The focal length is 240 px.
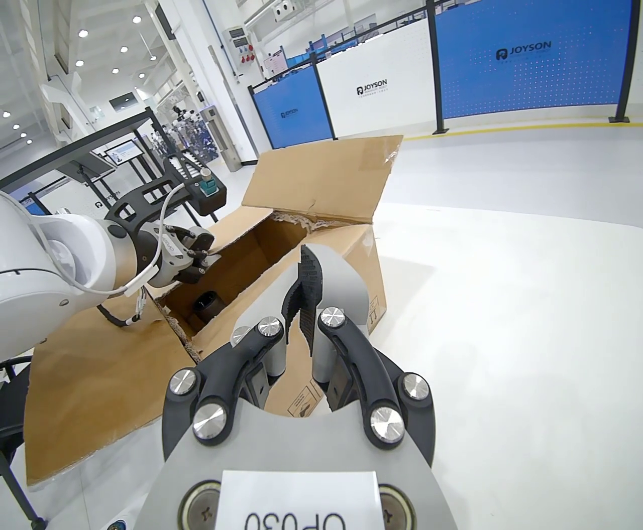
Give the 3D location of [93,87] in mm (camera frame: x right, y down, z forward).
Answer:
(-3882, -3284, 4246)

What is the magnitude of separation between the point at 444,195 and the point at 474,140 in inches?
37.47

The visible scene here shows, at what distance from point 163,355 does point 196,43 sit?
15.877ft

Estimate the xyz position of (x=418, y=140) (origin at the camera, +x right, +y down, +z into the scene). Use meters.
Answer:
(1.257, -1.320, 2.525)

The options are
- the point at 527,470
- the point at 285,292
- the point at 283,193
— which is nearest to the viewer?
the point at 285,292

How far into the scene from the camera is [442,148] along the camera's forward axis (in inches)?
85.36

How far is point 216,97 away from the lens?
12.708 feet

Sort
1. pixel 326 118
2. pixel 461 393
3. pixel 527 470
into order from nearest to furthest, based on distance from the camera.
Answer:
pixel 527 470, pixel 461 393, pixel 326 118

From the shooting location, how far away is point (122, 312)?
0.266m

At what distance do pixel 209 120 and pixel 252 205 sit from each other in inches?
179.43

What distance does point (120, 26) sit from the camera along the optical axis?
3956 mm

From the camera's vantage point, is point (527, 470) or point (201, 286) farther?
point (201, 286)

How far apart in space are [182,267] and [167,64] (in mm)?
6062

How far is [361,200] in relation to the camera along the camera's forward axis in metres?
0.305

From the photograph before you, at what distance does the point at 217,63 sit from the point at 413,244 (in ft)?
14.577

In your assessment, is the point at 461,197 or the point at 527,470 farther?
the point at 461,197

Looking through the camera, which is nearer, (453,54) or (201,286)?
(201,286)

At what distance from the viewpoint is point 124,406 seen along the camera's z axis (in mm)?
169

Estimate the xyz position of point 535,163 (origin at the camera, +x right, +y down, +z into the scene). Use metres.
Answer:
(1.613, -0.681, 1.496)

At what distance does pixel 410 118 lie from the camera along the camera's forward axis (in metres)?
2.615

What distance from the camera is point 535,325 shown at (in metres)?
0.277

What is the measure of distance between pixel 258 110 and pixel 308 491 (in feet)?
15.675

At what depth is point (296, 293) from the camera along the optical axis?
0.356 ft
